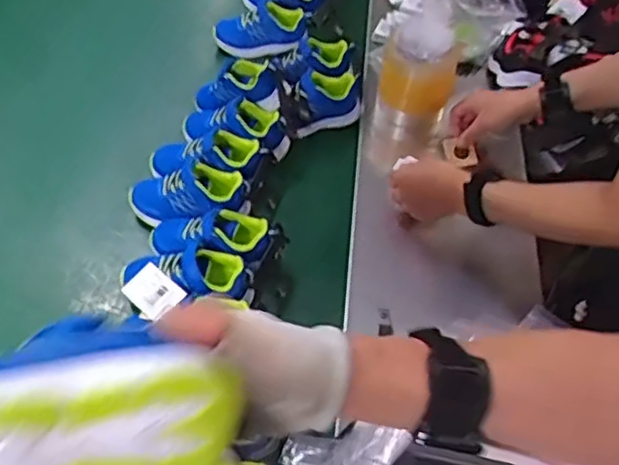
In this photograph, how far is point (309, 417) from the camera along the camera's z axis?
1.223ft

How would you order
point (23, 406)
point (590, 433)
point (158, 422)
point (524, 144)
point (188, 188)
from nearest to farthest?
point (23, 406) < point (158, 422) < point (590, 433) < point (188, 188) < point (524, 144)

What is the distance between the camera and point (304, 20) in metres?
1.153

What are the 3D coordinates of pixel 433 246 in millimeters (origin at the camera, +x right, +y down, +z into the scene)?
(164, 19, 872)

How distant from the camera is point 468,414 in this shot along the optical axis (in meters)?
0.380

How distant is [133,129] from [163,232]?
0.296 metres

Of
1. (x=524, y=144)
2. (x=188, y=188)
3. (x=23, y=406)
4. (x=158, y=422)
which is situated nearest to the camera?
(x=23, y=406)

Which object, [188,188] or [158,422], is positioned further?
[188,188]

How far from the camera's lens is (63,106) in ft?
3.479

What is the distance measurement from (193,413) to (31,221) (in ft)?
2.306

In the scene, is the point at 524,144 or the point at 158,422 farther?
the point at 524,144

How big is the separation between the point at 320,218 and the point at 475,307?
28.5cm

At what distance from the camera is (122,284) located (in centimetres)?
80.9

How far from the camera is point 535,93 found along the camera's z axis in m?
0.869

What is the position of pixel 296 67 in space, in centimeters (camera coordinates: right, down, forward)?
(-2.2, -26.5, 104.3)

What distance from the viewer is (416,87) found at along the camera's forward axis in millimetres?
960

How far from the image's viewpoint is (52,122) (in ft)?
3.356

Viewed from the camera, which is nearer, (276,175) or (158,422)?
(158,422)

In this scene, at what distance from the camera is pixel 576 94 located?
33.29 inches

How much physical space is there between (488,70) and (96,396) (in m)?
0.951

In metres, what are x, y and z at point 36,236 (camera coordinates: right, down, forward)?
(-0.376, 0.006, 0.875)

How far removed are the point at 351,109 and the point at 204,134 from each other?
25.4 centimetres

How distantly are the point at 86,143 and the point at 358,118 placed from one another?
1.415 ft
